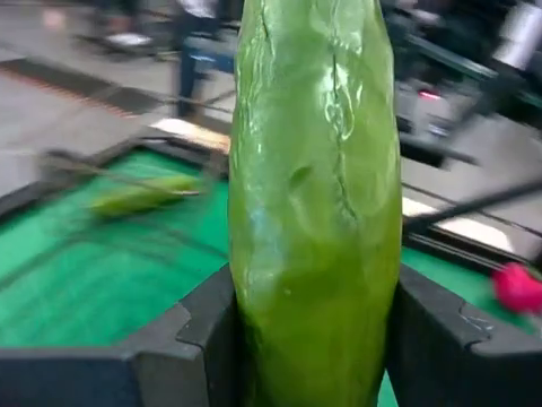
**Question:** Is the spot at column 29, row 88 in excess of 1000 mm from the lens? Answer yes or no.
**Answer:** yes

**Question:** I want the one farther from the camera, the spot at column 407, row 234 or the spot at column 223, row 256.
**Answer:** The farther one is the spot at column 407, row 234.

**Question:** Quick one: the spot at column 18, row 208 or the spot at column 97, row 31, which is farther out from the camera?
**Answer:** The farther one is the spot at column 97, row 31.

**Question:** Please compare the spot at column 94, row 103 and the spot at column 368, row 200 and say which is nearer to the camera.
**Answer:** The spot at column 368, row 200 is nearer.

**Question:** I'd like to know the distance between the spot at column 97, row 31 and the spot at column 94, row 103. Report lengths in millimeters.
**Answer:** ~1375 mm

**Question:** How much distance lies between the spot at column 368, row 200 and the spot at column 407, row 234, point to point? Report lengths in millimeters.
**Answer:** approx 594 mm

